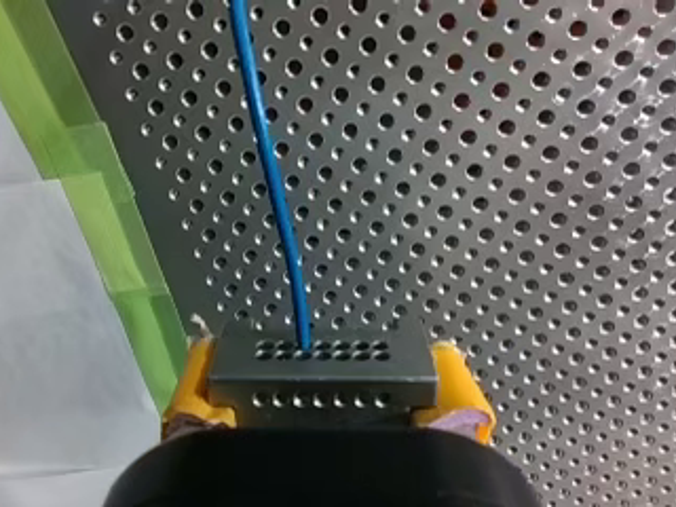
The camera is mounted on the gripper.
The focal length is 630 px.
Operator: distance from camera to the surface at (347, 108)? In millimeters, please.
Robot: 346mm
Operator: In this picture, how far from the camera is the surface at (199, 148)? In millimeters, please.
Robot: 361mm
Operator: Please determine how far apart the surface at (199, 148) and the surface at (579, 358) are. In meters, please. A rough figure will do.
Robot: 0.27m
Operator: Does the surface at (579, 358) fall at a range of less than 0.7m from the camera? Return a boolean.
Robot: True
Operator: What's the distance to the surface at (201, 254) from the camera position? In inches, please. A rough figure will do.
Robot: 16in
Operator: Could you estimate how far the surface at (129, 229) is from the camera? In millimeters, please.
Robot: 388mm
